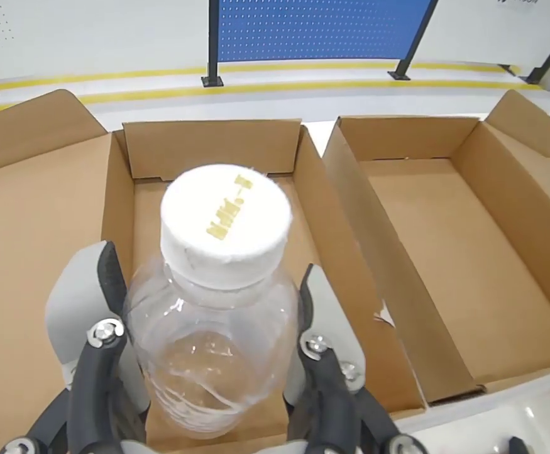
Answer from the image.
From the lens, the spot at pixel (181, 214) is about 0.08 m away.
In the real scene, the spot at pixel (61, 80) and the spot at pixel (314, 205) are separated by 2.40 m, point to point.
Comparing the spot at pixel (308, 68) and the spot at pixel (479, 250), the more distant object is the spot at pixel (308, 68).
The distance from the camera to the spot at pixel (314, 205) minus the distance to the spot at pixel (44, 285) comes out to 0.15 m.
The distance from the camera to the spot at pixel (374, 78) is 2.60 m.
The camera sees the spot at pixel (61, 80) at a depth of 1.95 m.
